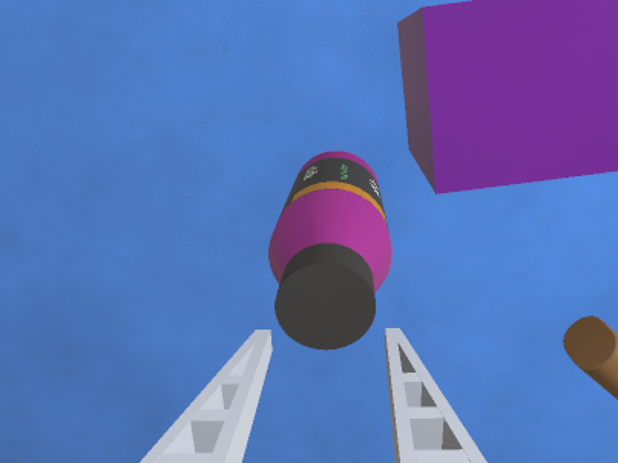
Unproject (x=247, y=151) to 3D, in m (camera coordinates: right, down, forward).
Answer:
(-0.031, -0.043, 0.216)

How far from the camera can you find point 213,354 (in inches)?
10.75

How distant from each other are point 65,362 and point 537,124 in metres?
0.297

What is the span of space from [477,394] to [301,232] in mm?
204

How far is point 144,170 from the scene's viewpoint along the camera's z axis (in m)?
0.226

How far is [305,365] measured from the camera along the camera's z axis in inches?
10.66

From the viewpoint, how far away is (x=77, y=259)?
25.3 centimetres

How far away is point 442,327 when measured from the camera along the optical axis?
0.821 ft

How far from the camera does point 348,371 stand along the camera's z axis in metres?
0.270

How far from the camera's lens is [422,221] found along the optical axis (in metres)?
0.223

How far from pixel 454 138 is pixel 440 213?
93 millimetres

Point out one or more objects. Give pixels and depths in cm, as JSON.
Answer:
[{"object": "plug", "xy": [614, 364], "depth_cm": 21.0}, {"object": "bottle", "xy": [330, 252], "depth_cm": 12.5}, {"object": "block", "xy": [580, 78], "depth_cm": 12.0}]

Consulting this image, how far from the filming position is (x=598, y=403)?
0.867ft

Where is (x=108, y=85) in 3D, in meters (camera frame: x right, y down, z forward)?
(-0.098, -0.074, 0.209)
